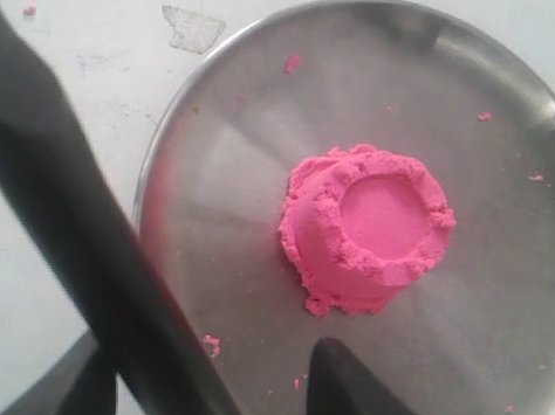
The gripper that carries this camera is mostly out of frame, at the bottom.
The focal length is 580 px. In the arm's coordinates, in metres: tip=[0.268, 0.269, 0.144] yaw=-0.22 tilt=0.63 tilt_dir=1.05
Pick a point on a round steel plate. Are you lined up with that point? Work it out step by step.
Round steel plate: pixel (485, 345)
Where the gripper would land if lowered vertically: (147, 399)
Error right in the image: about 0.154 m
Error up in the image: about 0.026 m
Image right, in the arm's axes = (cos(yaw), sin(yaw)) = (cos(-0.22), sin(-0.22)) = (0.976, -0.218)
Image up, in the arm's axes = (-sin(yaw), cos(yaw)) = (0.218, 0.976)
Move = error right * image right + error up * image up = 0.154 * (0.976, -0.218) + 0.026 * (0.218, 0.976) = (0.156, -0.008) m
New position = tip + move = (0.268, 0.269) + (0.156, -0.008) = (0.424, 0.261) m
Distance to move = sqrt(0.156^2 + (-0.008)^2) = 0.156 m
Lined up (within 0.02 m)? 0.156 >= 0.02, so no
